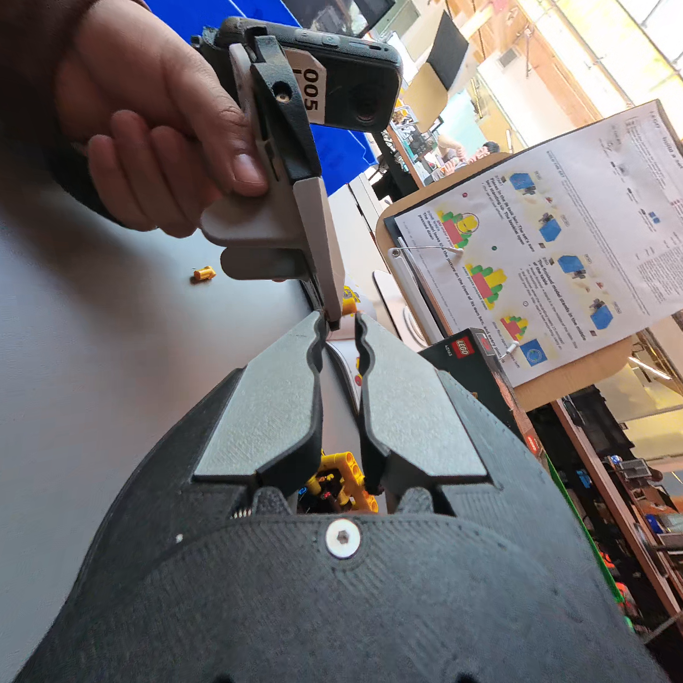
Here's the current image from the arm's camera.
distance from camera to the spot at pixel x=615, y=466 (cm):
433.8
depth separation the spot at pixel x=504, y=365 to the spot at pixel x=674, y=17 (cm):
313.6
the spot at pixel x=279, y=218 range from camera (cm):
13.5
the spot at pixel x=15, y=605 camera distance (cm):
10.1
